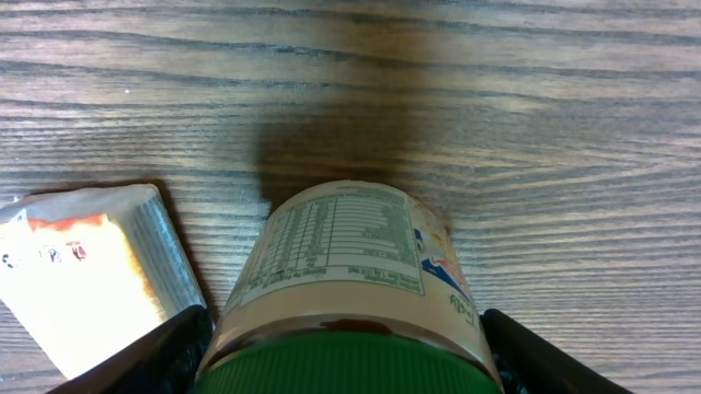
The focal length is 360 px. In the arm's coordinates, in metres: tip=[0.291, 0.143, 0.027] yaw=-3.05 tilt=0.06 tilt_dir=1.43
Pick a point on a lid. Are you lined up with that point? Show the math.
Lid: at (336, 362)
Spot straight below the gripper: (348, 247)
Error right in the image ≈ -0.001 m
Error up in the image ≈ 0.025 m (measured in the arm's xy plane; from this camera angle, the point appears below the landing spot)
Image right, in the arm's axes = (cos(yaw), sin(yaw)) = (cos(-3.05), sin(-3.05)) = (-0.996, -0.091)
Image up, in the arm's axes = (-sin(yaw), cos(yaw)) = (0.091, -0.996)
Move = error right × image right + error up × image up = -0.001 × (-0.996, -0.091) + 0.025 × (0.091, -0.996) = (0.003, -0.025) m
New position = tip + move = (0.291, 0.143) + (0.003, -0.025) = (0.294, 0.118) m
Length of the move = √(0.003² + (-0.025)²) = 0.025 m
Lined up (within 0.02 m)? 0.025 ≥ 0.02, so no
